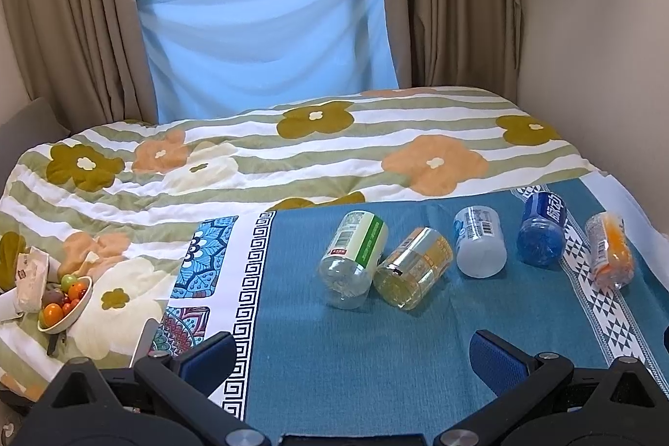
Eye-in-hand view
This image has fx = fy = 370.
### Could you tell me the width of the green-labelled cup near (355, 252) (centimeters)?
around 6 cm

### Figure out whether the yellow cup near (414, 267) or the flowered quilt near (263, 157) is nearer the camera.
the yellow cup

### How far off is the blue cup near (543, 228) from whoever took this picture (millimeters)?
around 395 mm

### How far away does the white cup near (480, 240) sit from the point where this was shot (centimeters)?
around 39 cm

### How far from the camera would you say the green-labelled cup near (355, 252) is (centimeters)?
around 39 cm

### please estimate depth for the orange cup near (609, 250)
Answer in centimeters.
around 36 cm

